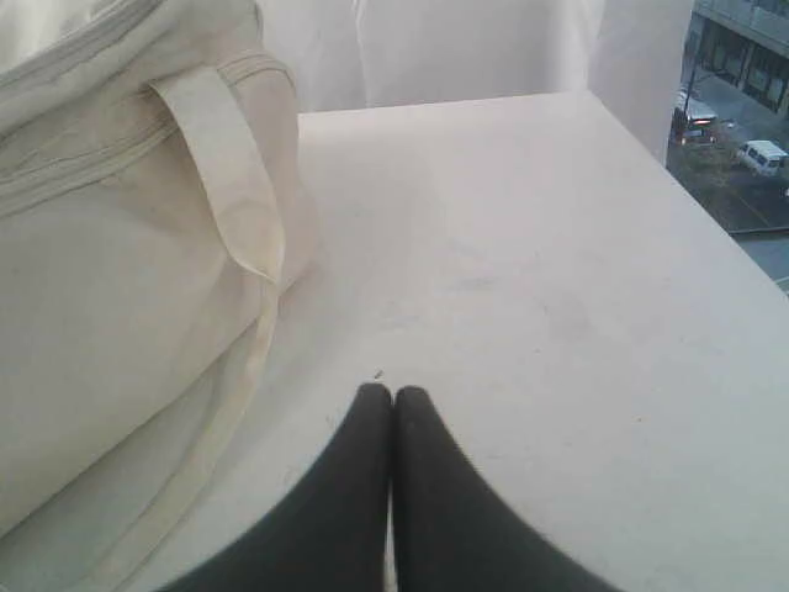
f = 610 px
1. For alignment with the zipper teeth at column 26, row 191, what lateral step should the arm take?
Just about 153 millimeters to the left.
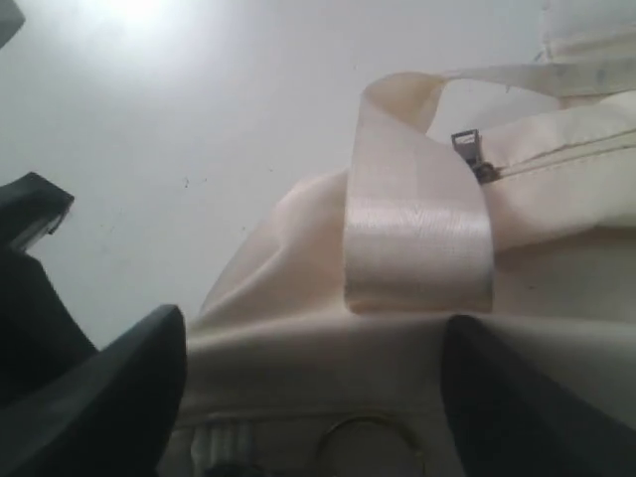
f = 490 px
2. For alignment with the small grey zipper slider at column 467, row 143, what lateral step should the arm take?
Just about 62 millimeters to the right.
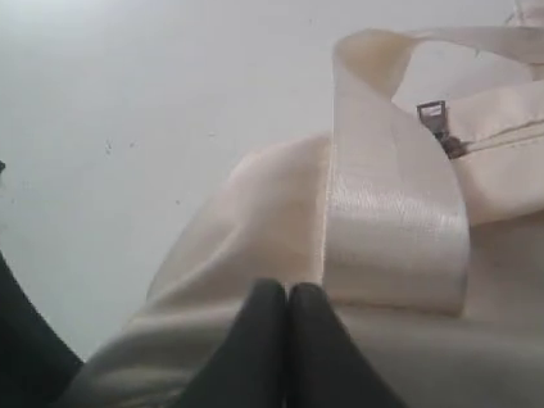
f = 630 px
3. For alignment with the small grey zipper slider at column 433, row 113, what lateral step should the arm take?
Just about 58 millimeters to the right.
